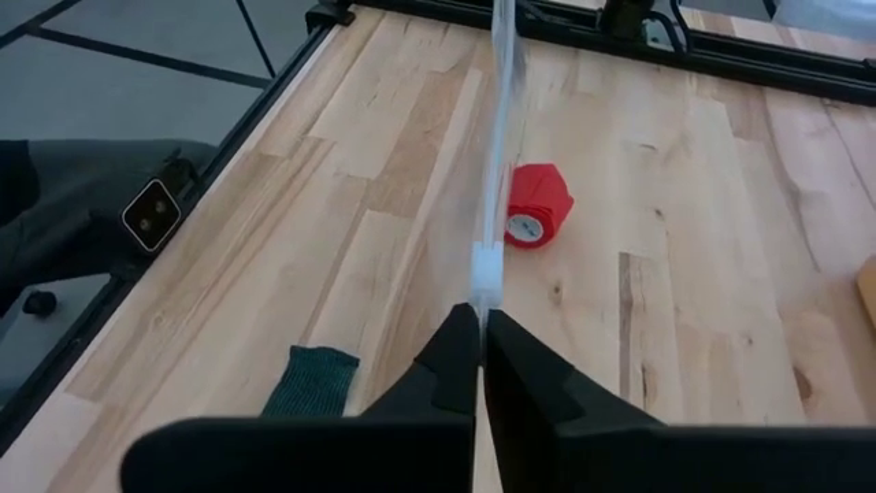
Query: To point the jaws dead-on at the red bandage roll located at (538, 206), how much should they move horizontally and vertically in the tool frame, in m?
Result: right: 0.064 metres, down: 0.032 metres
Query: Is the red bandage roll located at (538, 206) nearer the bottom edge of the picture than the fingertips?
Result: no
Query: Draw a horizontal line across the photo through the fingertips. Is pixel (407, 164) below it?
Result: no
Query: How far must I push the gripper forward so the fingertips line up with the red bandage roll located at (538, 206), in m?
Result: 0.231 metres
